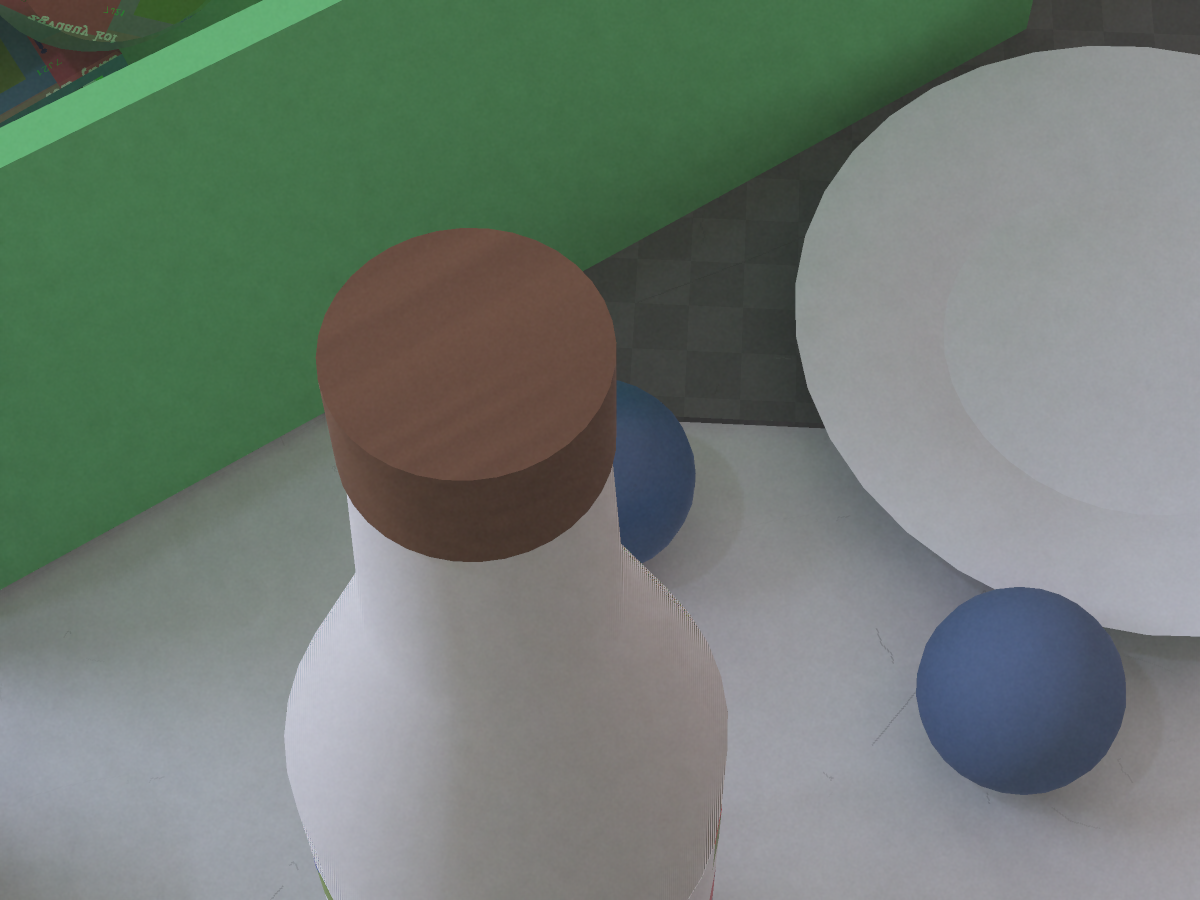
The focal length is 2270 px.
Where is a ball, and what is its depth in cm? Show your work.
Position in the image: (1021, 690)
Endpoints: (916, 691), (1125, 691)
Size in the image = 1125 - 916 = 209 px
Physical size ≈ 3.9 cm
Depth = focal length * physical size / size in the image = 2270 * 3.9 / 209 = 42.4 cm
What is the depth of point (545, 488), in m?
0.225
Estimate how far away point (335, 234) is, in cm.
44.4
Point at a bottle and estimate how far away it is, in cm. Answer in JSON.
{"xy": [495, 605], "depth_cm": 24.3}
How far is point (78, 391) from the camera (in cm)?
43.4
